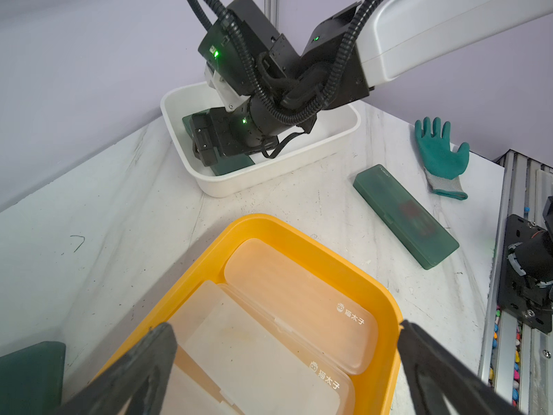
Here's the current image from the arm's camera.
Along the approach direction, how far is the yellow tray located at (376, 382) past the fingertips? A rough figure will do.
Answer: 0.08 meters
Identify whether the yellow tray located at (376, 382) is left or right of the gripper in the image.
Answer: Right
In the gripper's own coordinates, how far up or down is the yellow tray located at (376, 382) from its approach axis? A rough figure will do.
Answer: 0.19 meters down
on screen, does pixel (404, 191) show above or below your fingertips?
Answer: Above
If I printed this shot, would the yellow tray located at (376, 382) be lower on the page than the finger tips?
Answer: Yes
